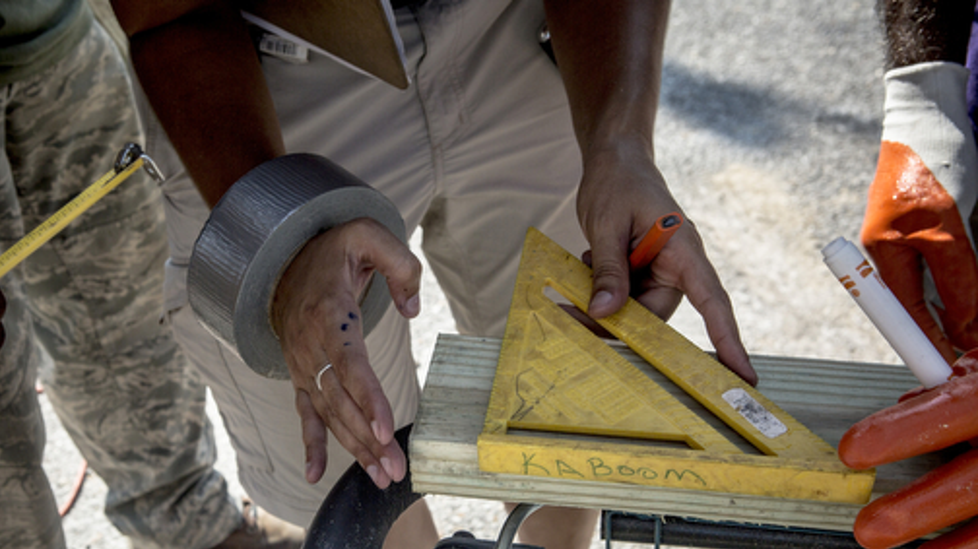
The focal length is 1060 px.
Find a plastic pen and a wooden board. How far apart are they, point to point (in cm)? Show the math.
Plastic pen: pixel (885, 313), depth ≈ 53.0 cm
Wooden board: pixel (779, 383), depth ≈ 57.1 cm
Gap in the image plane ≈ 5.3 cm
Depth gap = 57.1 − 53.0 = 4.1 cm
Total distance = √(gap in the image plane² + depth gap²) = √(5.3² + 4.1²) = 6.7 cm
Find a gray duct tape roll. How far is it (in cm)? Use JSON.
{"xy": [272, 247], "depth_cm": 57.8}
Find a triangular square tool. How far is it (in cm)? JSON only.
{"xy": [637, 412], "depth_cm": 52.3}
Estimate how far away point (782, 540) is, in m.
0.551
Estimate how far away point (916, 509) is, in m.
0.468
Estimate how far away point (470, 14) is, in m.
0.731
